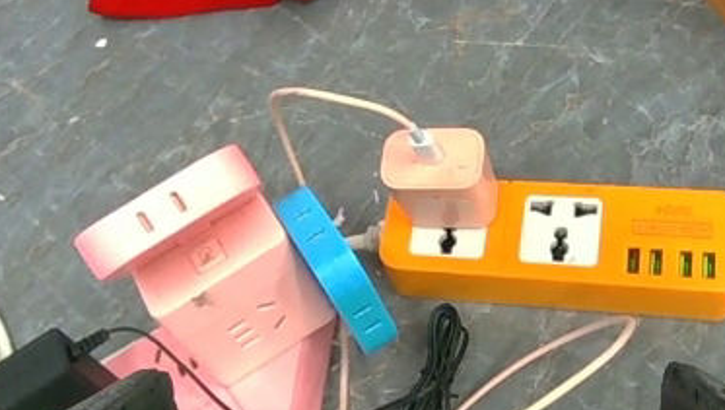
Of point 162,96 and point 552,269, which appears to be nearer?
point 552,269

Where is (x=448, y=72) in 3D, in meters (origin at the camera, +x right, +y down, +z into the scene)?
(0.047, -0.070, 0.459)

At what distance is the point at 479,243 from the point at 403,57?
0.14 meters

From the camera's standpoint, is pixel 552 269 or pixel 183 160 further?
pixel 183 160

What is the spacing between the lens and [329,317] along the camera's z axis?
1.181 ft

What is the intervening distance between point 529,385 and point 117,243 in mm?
186

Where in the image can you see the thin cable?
(335, 100)

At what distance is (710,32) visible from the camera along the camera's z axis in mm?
435

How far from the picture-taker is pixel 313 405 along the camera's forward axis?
1.175 feet

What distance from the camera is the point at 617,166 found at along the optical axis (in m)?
0.41

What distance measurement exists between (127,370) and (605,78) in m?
0.28

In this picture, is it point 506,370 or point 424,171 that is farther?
point 506,370

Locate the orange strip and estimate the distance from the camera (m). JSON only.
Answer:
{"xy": [640, 255], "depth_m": 0.350}

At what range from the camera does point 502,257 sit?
1.196 ft

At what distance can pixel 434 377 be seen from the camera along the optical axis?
358 mm

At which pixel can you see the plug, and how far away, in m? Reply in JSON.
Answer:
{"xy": [438, 175], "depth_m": 0.341}

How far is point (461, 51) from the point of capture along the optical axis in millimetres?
464

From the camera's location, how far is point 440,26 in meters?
0.48

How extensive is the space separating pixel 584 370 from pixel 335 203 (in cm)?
15.3

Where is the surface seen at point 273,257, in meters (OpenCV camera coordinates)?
(-0.033, 0.020, 0.321)
